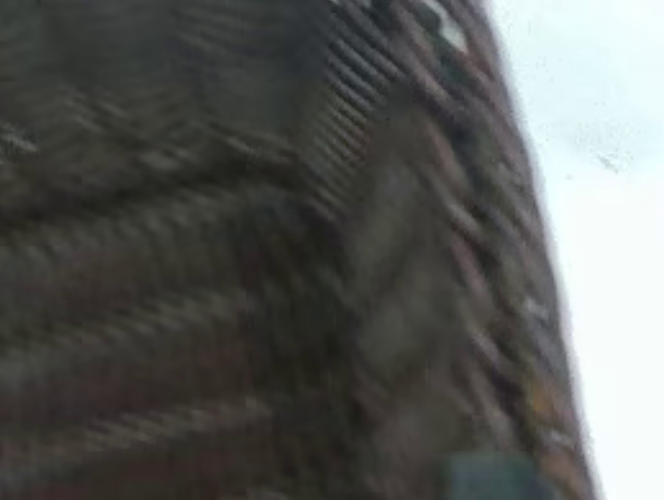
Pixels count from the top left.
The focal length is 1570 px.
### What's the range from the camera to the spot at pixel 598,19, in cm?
37.8 centimetres

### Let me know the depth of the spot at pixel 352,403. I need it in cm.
36.3 centimetres

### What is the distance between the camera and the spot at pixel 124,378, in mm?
372 millimetres

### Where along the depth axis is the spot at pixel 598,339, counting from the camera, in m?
0.358 metres

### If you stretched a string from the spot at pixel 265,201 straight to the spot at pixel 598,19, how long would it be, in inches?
3.6 inches

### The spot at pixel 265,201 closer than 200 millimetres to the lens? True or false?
False

